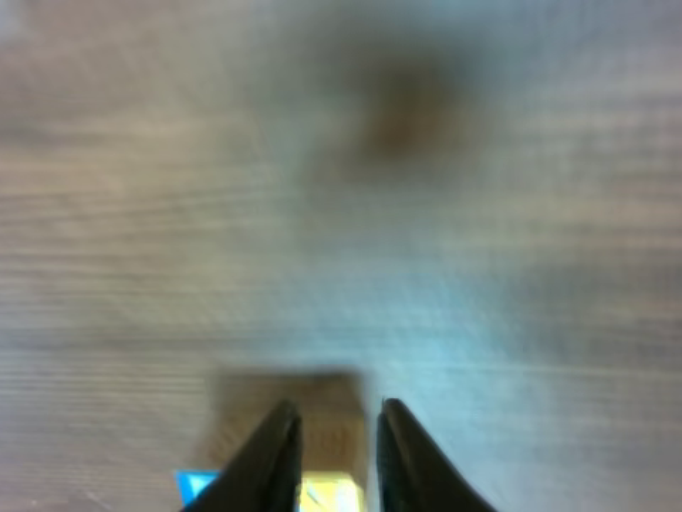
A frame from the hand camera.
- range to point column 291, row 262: 15.4 centimeters
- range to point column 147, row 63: 13.7 centimeters
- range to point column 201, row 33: 13.2 centimeters
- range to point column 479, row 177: 13.5 centimeters
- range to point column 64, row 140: 15.0 centimeters
